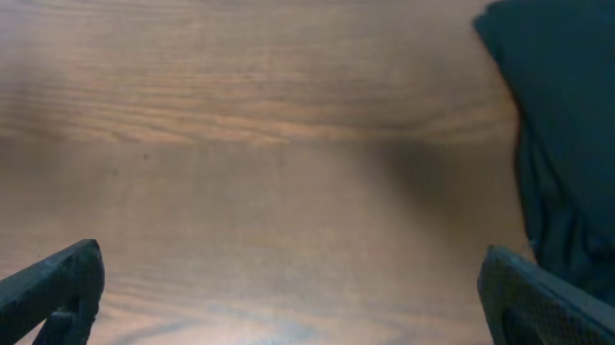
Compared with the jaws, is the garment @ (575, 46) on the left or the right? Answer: Right, I think.
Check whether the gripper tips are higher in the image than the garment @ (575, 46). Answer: No.
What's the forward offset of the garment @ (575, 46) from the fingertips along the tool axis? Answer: Approx. 13 in.
